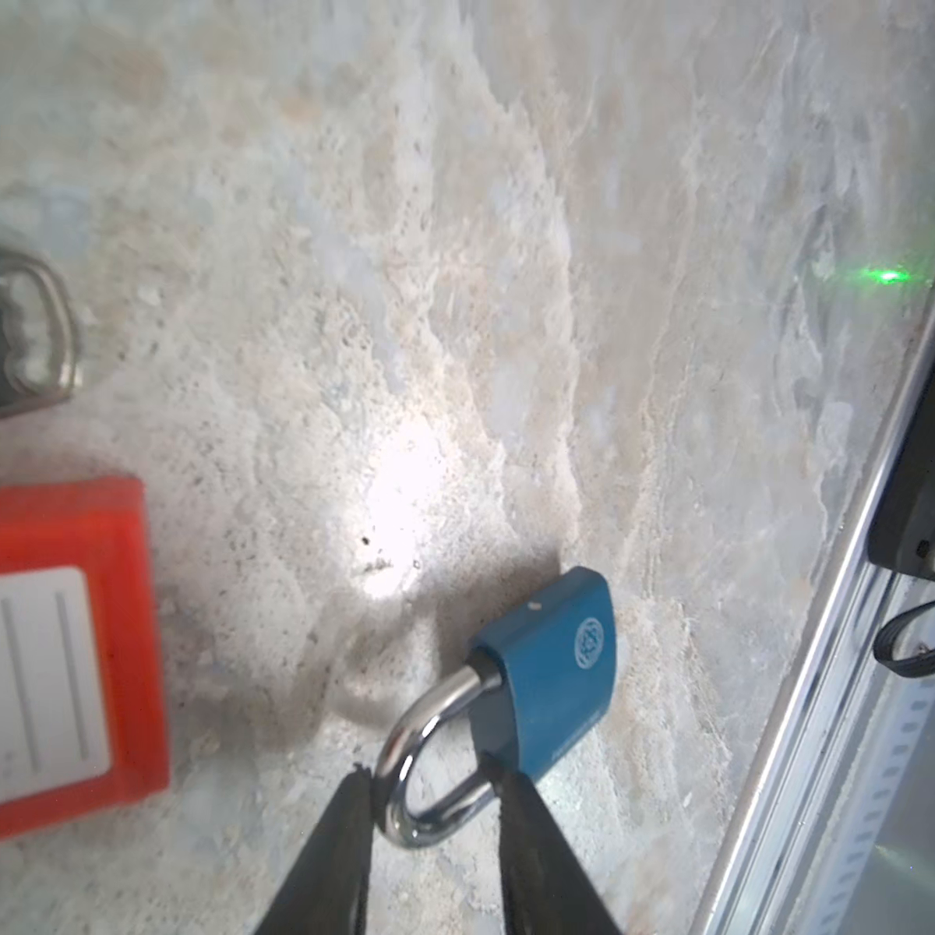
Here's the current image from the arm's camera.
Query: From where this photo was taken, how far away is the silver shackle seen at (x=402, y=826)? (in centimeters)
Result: 9 cm
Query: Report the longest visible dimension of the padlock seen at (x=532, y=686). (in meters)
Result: 0.06 m
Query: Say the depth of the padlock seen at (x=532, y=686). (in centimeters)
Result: 10 cm
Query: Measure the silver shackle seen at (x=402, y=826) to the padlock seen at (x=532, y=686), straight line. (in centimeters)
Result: 3 cm
